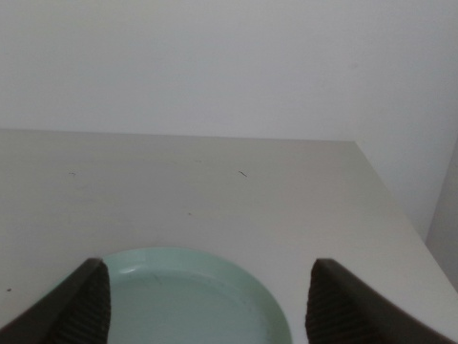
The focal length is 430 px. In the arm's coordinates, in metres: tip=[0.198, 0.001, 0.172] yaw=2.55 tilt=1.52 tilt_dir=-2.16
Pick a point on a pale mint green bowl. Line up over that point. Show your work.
Pale mint green bowl: at (190, 300)
Spot straight below the gripper: below the picture
Error right in the picture ≈ -0.010 m
Error up in the picture ≈ 0.178 m
Picture right, in the arm's axes = (cos(yaw), sin(yaw)) = (cos(2.55), sin(2.55)) = (-0.830, 0.558)
Picture up, in the arm's axes = (-sin(yaw), cos(yaw)) = (-0.558, -0.830)
Move = error right × picture right + error up × picture up = -0.010 × (-0.830, 0.558) + 0.178 × (-0.558, -0.830) = (-0.091, -0.153) m
Target = tip + move = (0.198, 0.001) + (-0.091, -0.153) = (0.107, -0.152) m
Distance to move = √((-0.091)² + (-0.153)²) = 0.178 m
Lined up before moving (within 0.02 m)? 0.178 ≥ 0.02, so no
